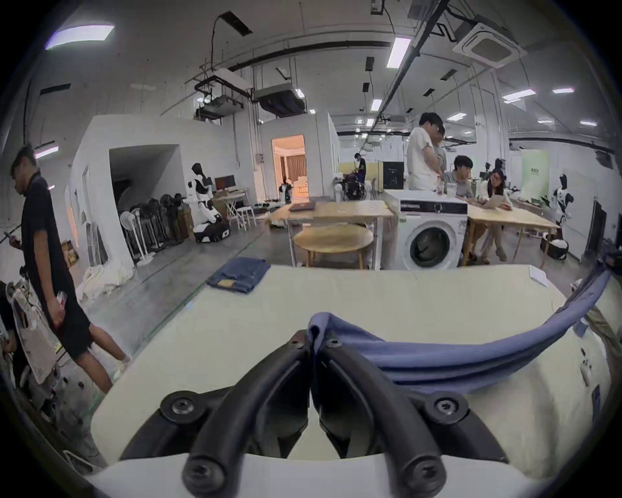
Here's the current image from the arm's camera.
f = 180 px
distance camera to the spot at (238, 222) (feet)	13.3
the spot at (295, 131) depth (from camera) (feet)	17.0
the spot at (156, 178) camera range (feet)	12.0
greater camera distance (the spot at (261, 176), the spot at (180, 161))	spot at (261, 176)
the spot at (449, 237) camera distance (feet)	3.8
the spot at (403, 100) z distance from camera (feet)	18.5
